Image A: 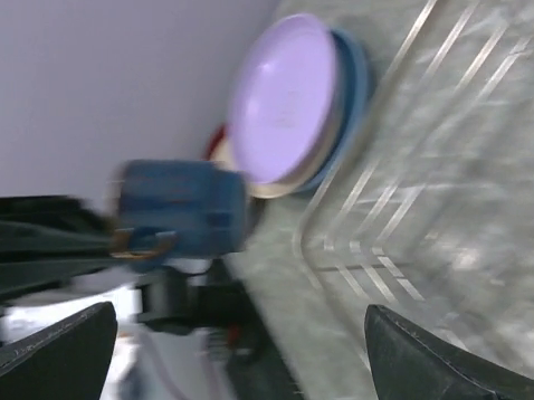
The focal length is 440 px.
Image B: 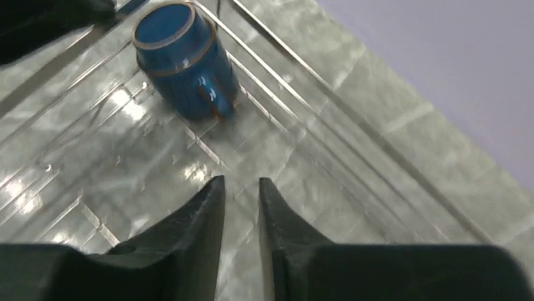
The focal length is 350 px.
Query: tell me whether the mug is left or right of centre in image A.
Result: Left.
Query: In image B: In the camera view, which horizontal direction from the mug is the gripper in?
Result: Right.
